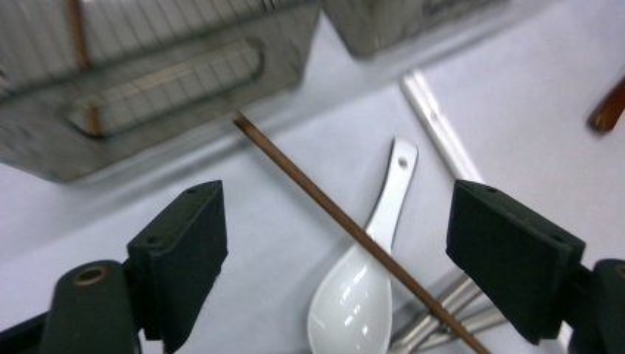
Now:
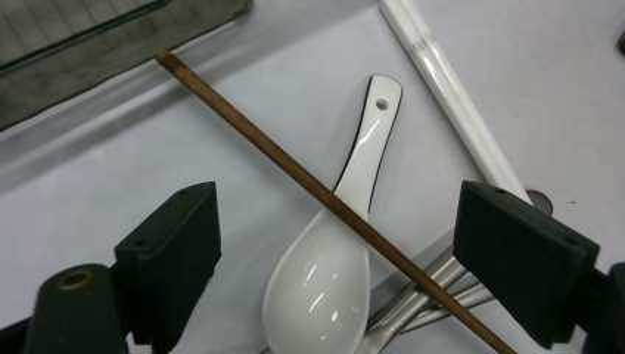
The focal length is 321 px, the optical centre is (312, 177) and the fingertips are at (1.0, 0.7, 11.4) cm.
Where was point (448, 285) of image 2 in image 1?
[456, 311]
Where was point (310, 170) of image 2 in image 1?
[344, 212]
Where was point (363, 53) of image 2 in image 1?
[387, 121]
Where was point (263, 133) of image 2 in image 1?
[310, 181]
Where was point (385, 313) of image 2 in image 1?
[403, 333]
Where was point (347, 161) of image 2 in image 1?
[374, 207]
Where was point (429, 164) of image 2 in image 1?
[439, 211]
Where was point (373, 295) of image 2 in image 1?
[394, 317]
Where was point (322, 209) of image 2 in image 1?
[355, 244]
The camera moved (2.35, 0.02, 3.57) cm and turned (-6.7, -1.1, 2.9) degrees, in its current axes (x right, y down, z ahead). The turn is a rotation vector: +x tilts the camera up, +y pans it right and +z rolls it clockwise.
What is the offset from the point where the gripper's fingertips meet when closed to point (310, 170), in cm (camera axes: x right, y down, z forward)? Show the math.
Match in image 1: (344, 212)
Lens distortion: small
Without the rotation = (344, 212) rotated by (6.7, 1.1, -2.9) degrees = (351, 173)
Shift in x = 351 - 310 = 41 px
Pixels from centre = 351 - 312 = 39 px
Depth = (focal length * move right - pixels from centre * move ahead) / shift = (321 * 2.35 - 39 * 3.57) / 41 = (754.35 - 139.23) / 41 = 615.12 / 41 = 15.0 cm
Right of the camera = (x - centre x) * depth / focal length = (310 - 312) * 15.0 / 321 = -0.1 cm
Down from the camera = (y - centre y) * depth / focal length = (170 - 177) * 15.0 / 321 = -0.3 cm
From the fingertips = (right, down, depth) - fingertips = (-0.1, -0.3, 15.0) - (1.0, 0.7, 11.4) = (-1.1, -1.0, 3.6) cm
Between the fingers? no
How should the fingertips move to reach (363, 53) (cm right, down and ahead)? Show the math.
Match in image 1: (387, 121)
Lens distortion: small
Without the rotation = (387, 121) rotated by (6.7, 1.1, -2.9) degrees = (392, 77)
Shift in x = 392 - 363 = 29 px
Pixels from centre = 392 - 312 = 80 px
Depth = (focal length * move right - pixels from centre * move ahead) / shift = (321 * 2.35 - 80 * 3.57) / 29 = (754.35 - 285.6) / 29 = 468.75 / 29 = 16.2 cm
Right of the camera = (x - centre x) * depth / focal length = (363 - 312) * 16.2 / 321 = 2.6 cm
Down from the camera = (y - centre y) * depth / focal length = (53 - 177) * 16.2 / 321 = -6.3 cm
From the fingertips = (right, down, depth) - fingertips = (2.6, -6.3, 16.2) - (1.0, 0.7, 11.4) = (1.6, -7.0, 4.8) cm
Between the fingers? no
